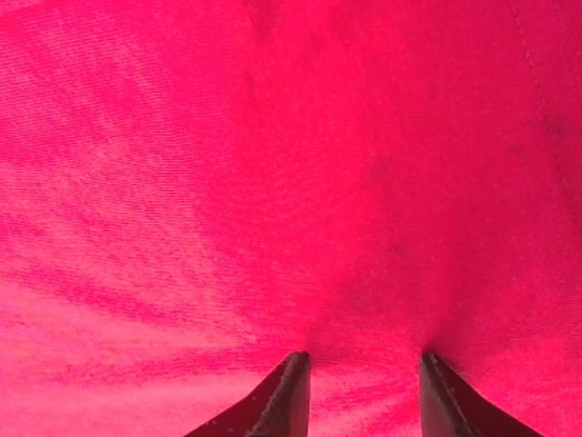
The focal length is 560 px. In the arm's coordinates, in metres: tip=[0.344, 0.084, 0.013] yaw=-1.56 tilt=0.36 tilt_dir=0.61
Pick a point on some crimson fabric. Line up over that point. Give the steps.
Crimson fabric: pixel (194, 166)
Going straight down, the gripper lands at: (365, 359)
Gap right in the image ≈ -0.038 m
Gap up in the image ≈ 0.053 m
Image right, in the arm's axes = (cos(yaw), sin(yaw)) = (cos(-1.56), sin(-1.56)) = (0.011, -1.000)
Image up, in the arm's axes = (-sin(yaw), cos(yaw)) = (1.000, 0.011)
Move = gap right * image right + gap up * image up = -0.038 * (0.011, -1.000) + 0.053 * (1.000, 0.011) = (0.053, 0.039) m
Goal = tip + move = (0.344, 0.084) + (0.053, 0.039) = (0.397, 0.123) m
Length of the move = sqrt(0.053^2 + 0.039^2) = 0.066 m
Lined up already (within 0.02 m)? 0.066 >= 0.02, so no
